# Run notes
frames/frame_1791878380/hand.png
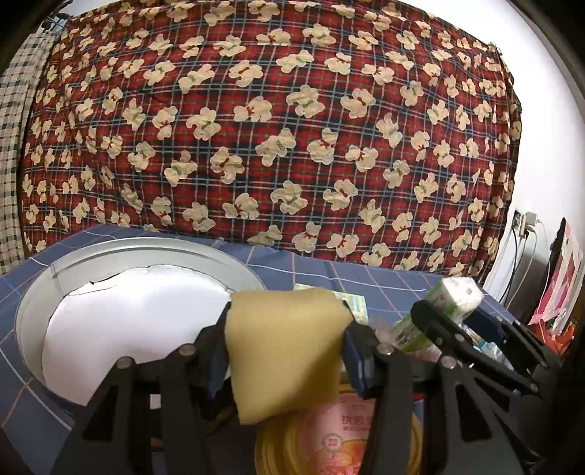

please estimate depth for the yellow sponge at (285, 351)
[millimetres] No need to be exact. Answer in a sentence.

Measured from the camera, the yellow sponge at (285, 351) is 91mm away.

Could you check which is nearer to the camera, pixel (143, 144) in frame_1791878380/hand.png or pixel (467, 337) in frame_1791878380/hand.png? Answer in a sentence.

Weighing pixel (143, 144) in frame_1791878380/hand.png against pixel (467, 337) in frame_1791878380/hand.png for camera distance, the nearer is pixel (467, 337) in frame_1791878380/hand.png.

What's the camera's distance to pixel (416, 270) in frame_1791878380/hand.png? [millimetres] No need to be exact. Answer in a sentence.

Pixel (416, 270) in frame_1791878380/hand.png has a depth from the camera of 548mm.

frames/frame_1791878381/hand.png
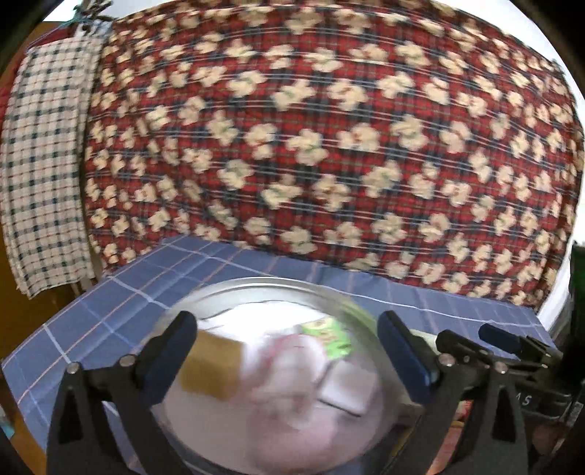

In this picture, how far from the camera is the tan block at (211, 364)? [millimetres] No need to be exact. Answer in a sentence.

From the viewpoint of this photo, the tan block at (211, 364) is 171mm away.

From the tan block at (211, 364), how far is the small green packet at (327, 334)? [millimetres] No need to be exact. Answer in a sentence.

Going straight from the tan block at (211, 364) to the small green packet at (327, 334) covers 153mm.

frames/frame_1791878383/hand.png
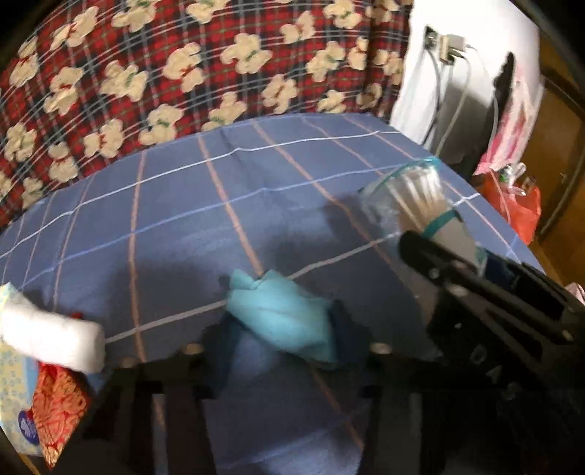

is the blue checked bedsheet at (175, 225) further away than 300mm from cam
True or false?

false

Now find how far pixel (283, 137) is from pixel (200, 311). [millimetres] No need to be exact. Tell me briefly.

Between pixel (200, 311) and pixel (283, 137), the distance is 256mm.

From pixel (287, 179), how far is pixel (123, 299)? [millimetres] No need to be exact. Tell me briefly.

From pixel (287, 179) to pixel (123, 299) it is 180mm.

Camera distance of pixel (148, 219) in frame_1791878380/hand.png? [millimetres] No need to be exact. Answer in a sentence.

Relative to the camera, pixel (148, 219) in frame_1791878380/hand.png sits at a depth of 470mm.

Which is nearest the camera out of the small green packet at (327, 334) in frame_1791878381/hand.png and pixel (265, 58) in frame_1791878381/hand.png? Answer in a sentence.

Weighing the small green packet at (327, 334) in frame_1791878381/hand.png against pixel (265, 58) in frame_1791878381/hand.png for camera distance, the nearer is the small green packet at (327, 334) in frame_1791878381/hand.png.

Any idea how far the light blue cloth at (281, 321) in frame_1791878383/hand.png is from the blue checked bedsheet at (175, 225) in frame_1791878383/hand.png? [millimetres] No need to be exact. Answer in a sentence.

In the real scene, the light blue cloth at (281, 321) in frame_1791878383/hand.png and the blue checked bedsheet at (175, 225) in frame_1791878383/hand.png are separated by 122mm, point to point.

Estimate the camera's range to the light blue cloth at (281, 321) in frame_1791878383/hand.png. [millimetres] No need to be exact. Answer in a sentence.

Measured from the camera, the light blue cloth at (281, 321) in frame_1791878383/hand.png is 107mm away.

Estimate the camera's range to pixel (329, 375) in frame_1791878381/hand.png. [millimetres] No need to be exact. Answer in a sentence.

Along the camera's viewing axis, pixel (329, 375) in frame_1791878381/hand.png is 211mm out.

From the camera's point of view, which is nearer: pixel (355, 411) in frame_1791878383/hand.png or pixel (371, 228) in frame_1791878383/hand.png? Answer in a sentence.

Between pixel (355, 411) in frame_1791878383/hand.png and pixel (371, 228) in frame_1791878383/hand.png, the lens is nearest to pixel (355, 411) in frame_1791878383/hand.png.

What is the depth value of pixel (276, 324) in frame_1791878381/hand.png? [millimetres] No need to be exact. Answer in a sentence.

By my estimate, pixel (276, 324) in frame_1791878381/hand.png is 308mm from the camera.

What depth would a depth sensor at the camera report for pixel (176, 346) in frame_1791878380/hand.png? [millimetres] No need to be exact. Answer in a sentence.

The distance between the lens and pixel (176, 346) in frame_1791878380/hand.png is 191mm.

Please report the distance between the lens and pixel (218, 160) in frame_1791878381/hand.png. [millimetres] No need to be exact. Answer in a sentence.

Relative to the camera, pixel (218, 160) in frame_1791878381/hand.png sits at a depth of 448mm.

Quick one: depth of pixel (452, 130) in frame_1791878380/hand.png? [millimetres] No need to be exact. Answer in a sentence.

The photo places pixel (452, 130) in frame_1791878380/hand.png at a depth of 408mm.

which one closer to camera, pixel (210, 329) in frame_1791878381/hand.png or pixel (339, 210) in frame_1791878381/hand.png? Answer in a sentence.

Of pixel (210, 329) in frame_1791878381/hand.png and pixel (339, 210) in frame_1791878381/hand.png, the shallower in depth is pixel (210, 329) in frame_1791878381/hand.png.

